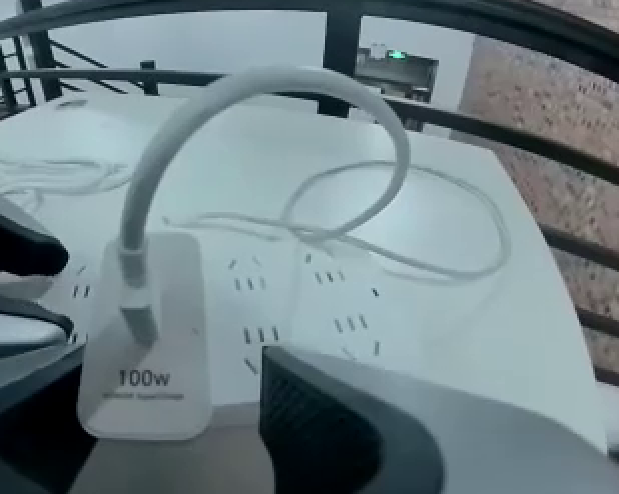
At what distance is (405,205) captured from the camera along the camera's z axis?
278mm

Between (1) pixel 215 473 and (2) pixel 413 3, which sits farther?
(2) pixel 413 3

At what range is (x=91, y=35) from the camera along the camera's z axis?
271.0 centimetres

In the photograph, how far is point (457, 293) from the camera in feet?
0.669

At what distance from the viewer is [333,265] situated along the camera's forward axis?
0.643 feet

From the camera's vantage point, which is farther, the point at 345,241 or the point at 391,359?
the point at 345,241

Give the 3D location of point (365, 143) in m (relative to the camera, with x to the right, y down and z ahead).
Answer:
(0.075, -0.128, 0.385)

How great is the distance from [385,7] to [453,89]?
511.3 centimetres

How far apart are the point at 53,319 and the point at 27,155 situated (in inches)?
13.08

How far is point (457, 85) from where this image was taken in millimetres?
4557

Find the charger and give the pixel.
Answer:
(149,369)

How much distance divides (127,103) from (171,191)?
1.114 feet

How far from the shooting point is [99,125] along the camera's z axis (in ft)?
1.113

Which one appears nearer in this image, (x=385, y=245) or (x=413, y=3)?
(x=385, y=245)

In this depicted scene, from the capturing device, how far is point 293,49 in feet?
13.726

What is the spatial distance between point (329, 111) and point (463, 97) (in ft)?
16.232

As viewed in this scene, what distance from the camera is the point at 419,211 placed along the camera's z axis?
0.901 ft

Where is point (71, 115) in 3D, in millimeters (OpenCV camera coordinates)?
(-386, -222, 365)
